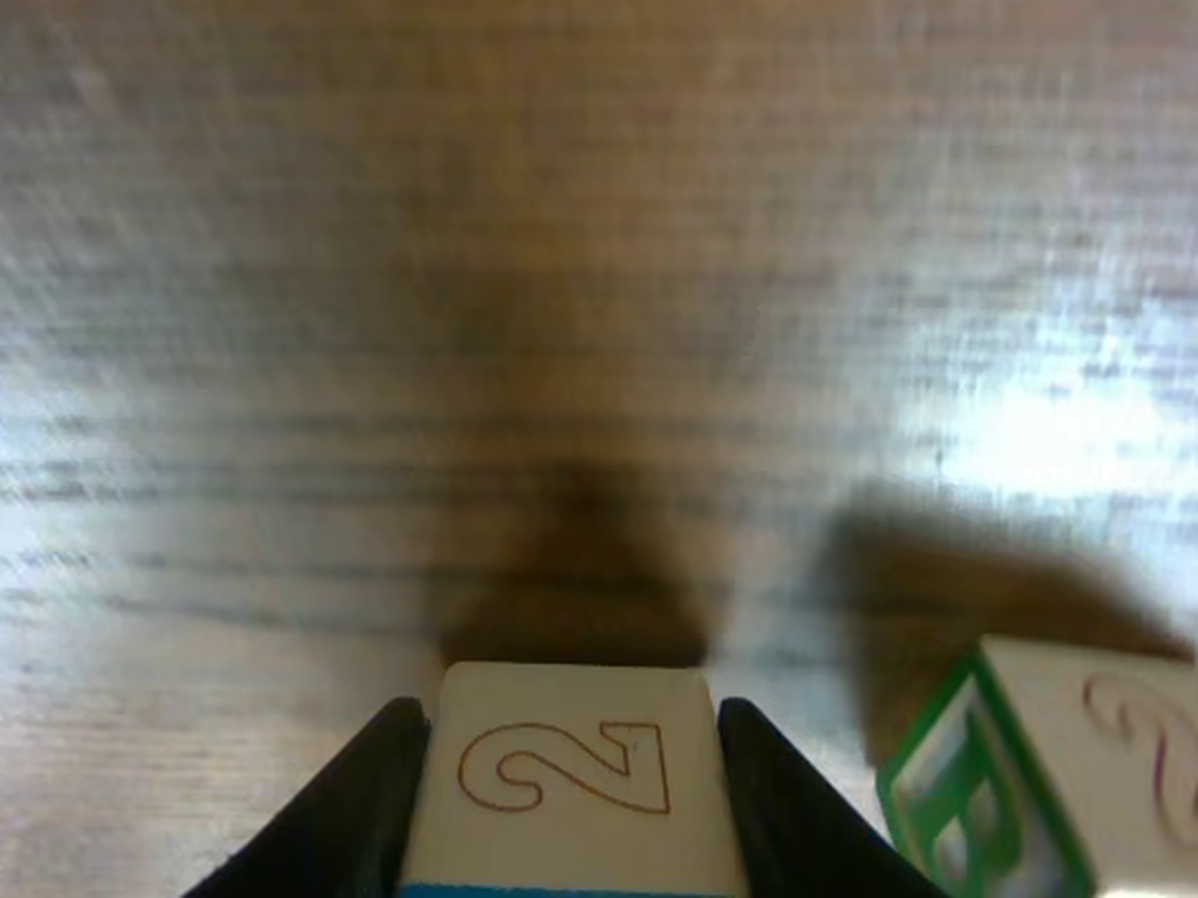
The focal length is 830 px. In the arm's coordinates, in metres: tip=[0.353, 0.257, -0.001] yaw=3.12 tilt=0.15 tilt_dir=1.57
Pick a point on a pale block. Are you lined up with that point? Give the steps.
Pale block: pixel (576, 805)
Where the gripper would land: (563, 684)
Error right in the picture ≈ 0.002 m
Error up in the picture ≈ 0.012 m, ignoring height (the point only appears below the landing spot because of the viewpoint)
Picture right, in the arm's axes = (cos(yaw), sin(yaw)) = (cos(3.12), sin(3.12)) = (-1.000, 0.022)
Picture up, in the arm's axes = (-sin(yaw), cos(yaw)) = (-0.022, -1.000)
Move = error right × picture right + error up × picture up = 0.002 × (-1.000, 0.022) + 0.012 × (-0.022, -1.000) = (-0.002, -0.012) m
Target = tip + move = (0.353, 0.257) + (-0.002, -0.012) = (0.351, 0.245) m
Distance to move = √((-0.002)² + (-0.012)²) = 0.012 m
Lined up (within 0.02 m)? 0.012 < 0.02, so yes
